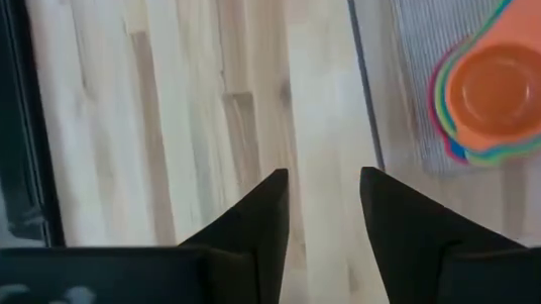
whats the distance to the orange measuring cup from the gripper fingers
In cm, please. Leave out the unit. -> 14.9
